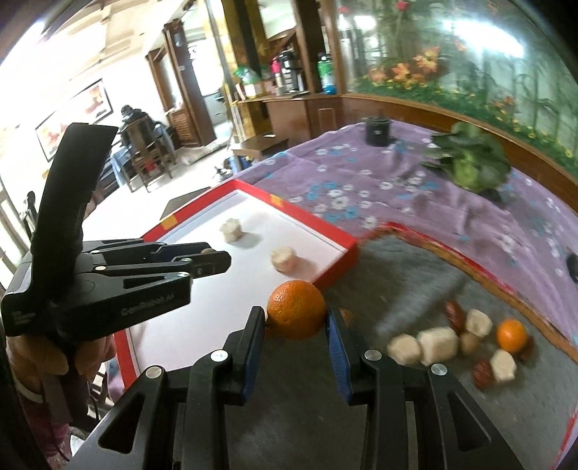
As the crow flies, the surface at 373,380 to the surface at 239,317 is 0.16 m.
The surface at 239,317 is more remote from the camera than the surface at 373,380 by 0.14 m.
The surface at 275,140 has a depth from the camera of 1.43 m.
By my estimate, the surface at 182,183 is 2.36 m from the camera.
The range from the camera to the surface at 441,100 is 0.78 m.
